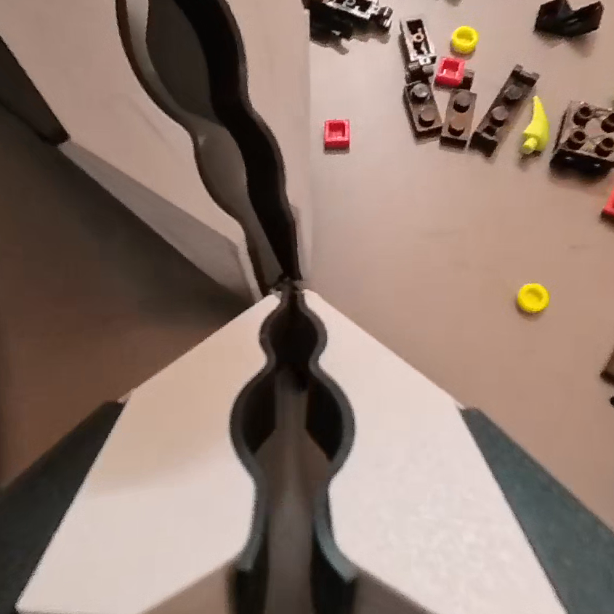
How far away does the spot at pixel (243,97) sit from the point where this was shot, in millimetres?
Approx. 132 millimetres.
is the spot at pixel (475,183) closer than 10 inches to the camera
Yes.
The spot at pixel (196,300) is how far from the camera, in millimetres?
Approx. 169 millimetres.
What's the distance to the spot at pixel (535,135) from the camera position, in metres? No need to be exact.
Approx. 0.17 metres.
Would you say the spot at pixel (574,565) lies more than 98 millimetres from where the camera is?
No.
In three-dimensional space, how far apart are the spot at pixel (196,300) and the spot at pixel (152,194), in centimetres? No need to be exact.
Approx. 5 centimetres.
